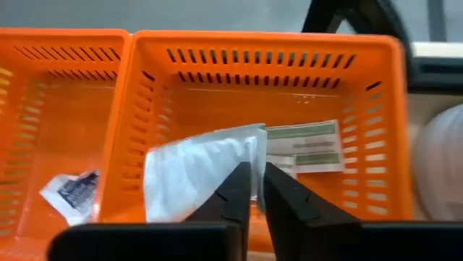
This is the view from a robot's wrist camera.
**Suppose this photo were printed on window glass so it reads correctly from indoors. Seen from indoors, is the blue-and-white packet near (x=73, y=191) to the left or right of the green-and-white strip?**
Left

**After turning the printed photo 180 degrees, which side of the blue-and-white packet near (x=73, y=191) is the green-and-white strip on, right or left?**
Left

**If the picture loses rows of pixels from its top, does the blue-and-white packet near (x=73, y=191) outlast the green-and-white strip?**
Yes

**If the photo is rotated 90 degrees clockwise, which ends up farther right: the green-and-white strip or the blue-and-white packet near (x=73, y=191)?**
The green-and-white strip

